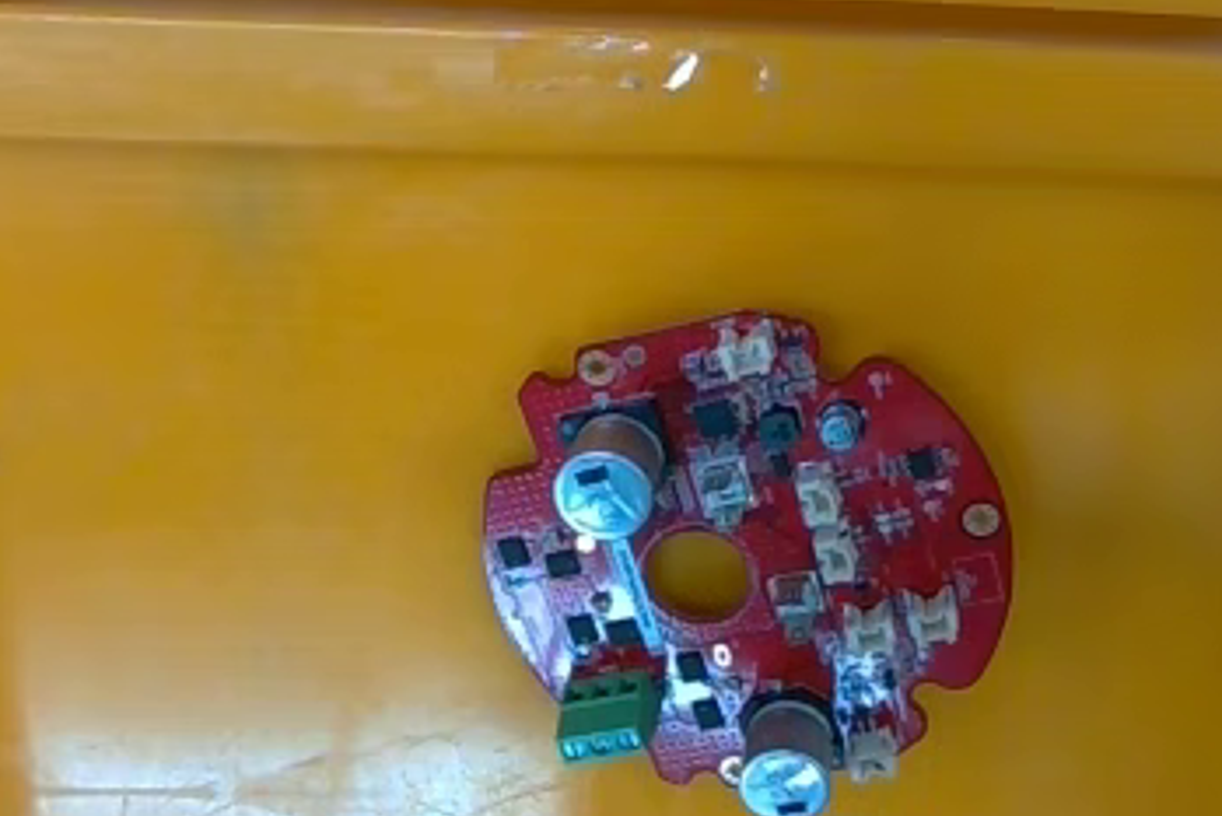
**Question:** How much is the distance from the board at (740,562) to the near-L bin at (250,400)?
A. 9 centimetres B. 5 centimetres C. 2 centimetres D. 1 centimetre
**Answer:** A. 9 centimetres

**Question:** Ignore everything else; how wide is the board at (740,562)?
A. 6 centimetres B. 9 centimetres
**Answer:** B. 9 centimetres

